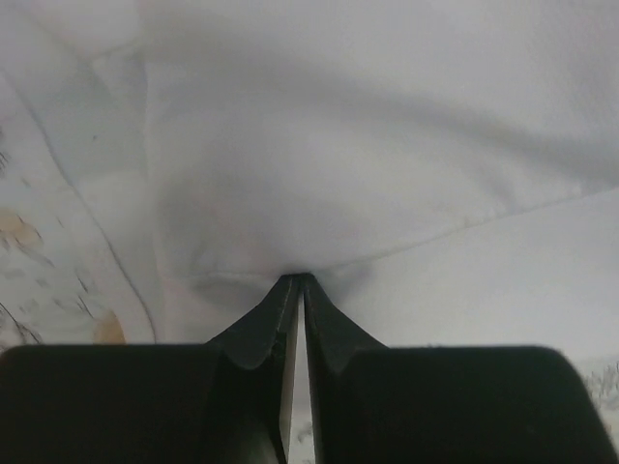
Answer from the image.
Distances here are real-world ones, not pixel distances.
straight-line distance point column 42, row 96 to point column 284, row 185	0.082 m
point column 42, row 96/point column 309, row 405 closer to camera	point column 42, row 96
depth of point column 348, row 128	0.125 m
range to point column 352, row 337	0.083 m
